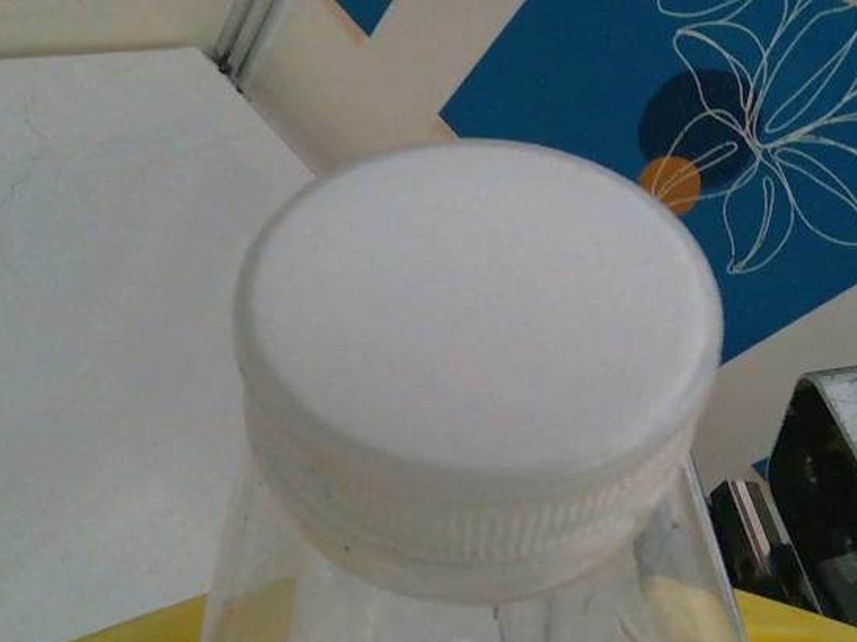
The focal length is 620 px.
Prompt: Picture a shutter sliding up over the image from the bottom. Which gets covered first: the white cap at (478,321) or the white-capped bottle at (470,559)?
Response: the white-capped bottle

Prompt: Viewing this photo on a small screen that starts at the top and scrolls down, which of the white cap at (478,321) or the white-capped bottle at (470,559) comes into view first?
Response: the white cap

